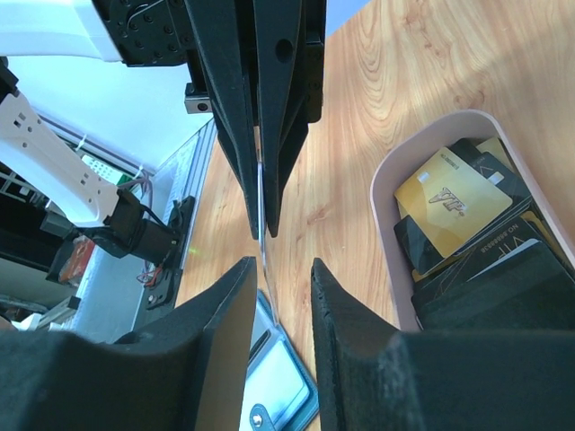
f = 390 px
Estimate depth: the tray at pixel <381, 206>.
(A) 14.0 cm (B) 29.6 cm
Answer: B
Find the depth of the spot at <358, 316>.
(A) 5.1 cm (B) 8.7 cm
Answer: B
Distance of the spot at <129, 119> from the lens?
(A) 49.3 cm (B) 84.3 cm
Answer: B
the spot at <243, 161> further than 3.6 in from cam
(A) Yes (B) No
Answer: A
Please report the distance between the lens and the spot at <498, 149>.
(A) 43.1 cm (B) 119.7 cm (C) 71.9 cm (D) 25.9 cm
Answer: D
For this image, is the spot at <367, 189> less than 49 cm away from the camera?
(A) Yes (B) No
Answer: A
